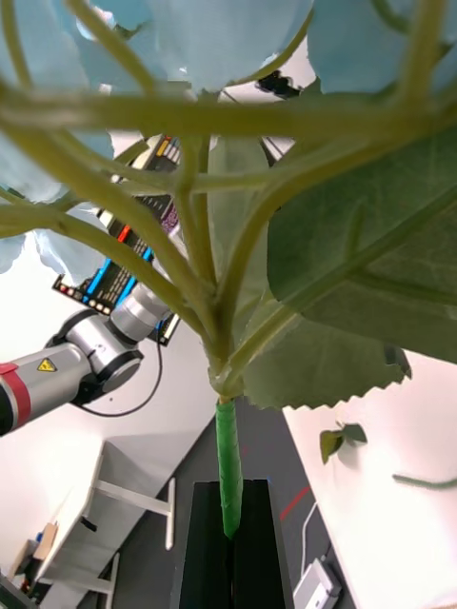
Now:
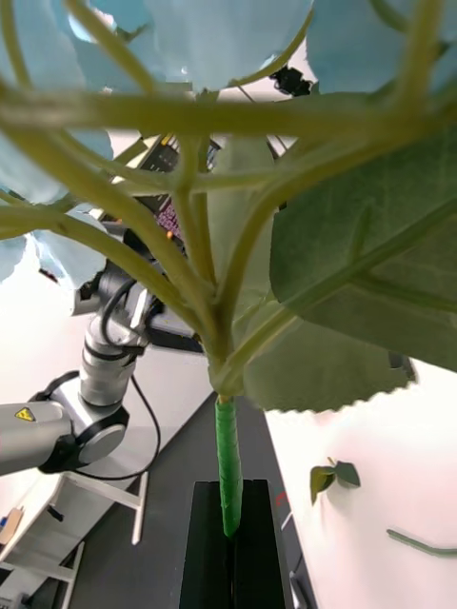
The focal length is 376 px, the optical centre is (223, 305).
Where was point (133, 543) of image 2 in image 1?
[167, 548]
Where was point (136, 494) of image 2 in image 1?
[166, 500]
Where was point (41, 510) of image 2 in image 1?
[74, 522]
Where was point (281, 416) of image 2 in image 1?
hidden
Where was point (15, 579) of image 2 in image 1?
[56, 594]
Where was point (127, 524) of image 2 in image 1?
[159, 531]
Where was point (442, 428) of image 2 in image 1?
[436, 377]
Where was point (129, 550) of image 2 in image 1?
[164, 555]
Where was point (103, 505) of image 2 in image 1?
[135, 515]
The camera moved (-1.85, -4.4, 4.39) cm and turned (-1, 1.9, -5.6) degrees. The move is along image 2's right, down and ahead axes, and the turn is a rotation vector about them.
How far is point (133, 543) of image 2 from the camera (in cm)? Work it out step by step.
Same point in image 1: (167, 548)
Lens distortion: small
Corrected for the turn = (167, 548) rotated by (1, -1.9, 5.6) degrees = (132, 533)
Parallax in y = 533 − 543 = -10 px
Pixels from centre = 533 − 305 = 228 px
Depth = (focal length × move down − pixels from centre × move ahead) / parallax = (376 × (-4.4) − 228 × 4.39) / (-10) = (-1654.4 − 1000.92) / (-10) = -2655.32 / (-10) = 265.5 cm
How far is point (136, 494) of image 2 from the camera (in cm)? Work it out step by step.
Same point in image 1: (166, 500)
Lens distortion: small
Corrected for the turn = (166, 500) rotated by (1, -1.9, 5.6) degrees = (135, 486)
Parallax in y = 486 − 494 = -8 px, too small to triangulate
Estimated depth ≈ 298.6 cm
